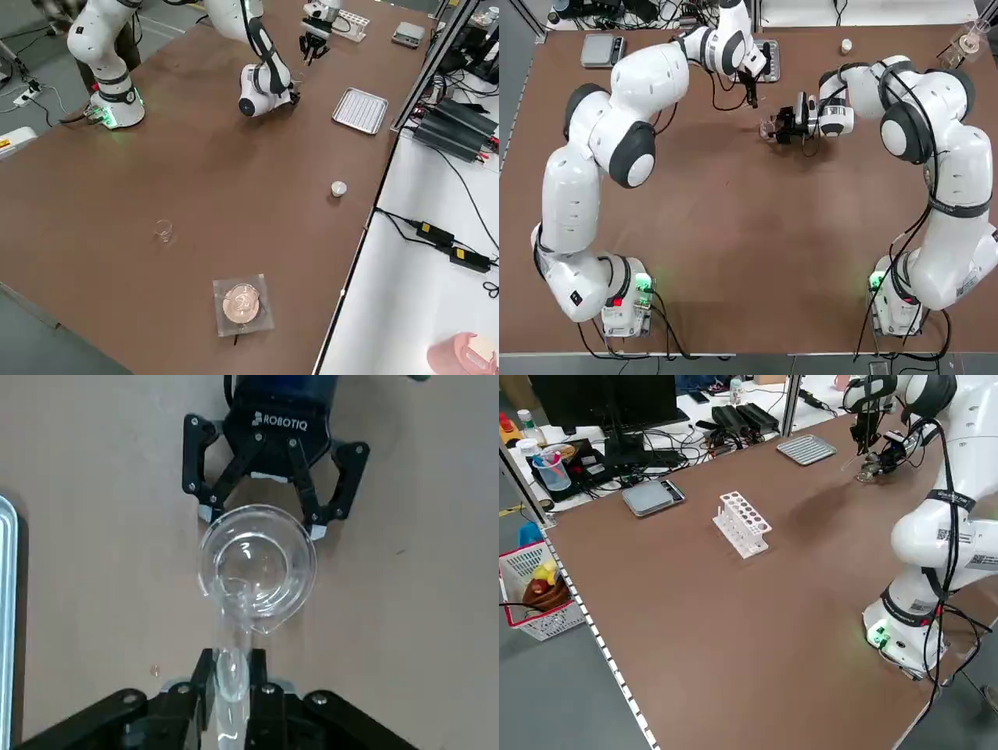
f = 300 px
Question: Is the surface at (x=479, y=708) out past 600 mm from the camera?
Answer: No.

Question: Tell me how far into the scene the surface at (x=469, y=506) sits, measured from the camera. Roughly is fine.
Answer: 319 mm.

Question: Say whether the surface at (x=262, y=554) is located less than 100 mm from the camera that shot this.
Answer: No.

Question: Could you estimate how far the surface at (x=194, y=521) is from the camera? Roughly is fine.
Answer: 293 mm.

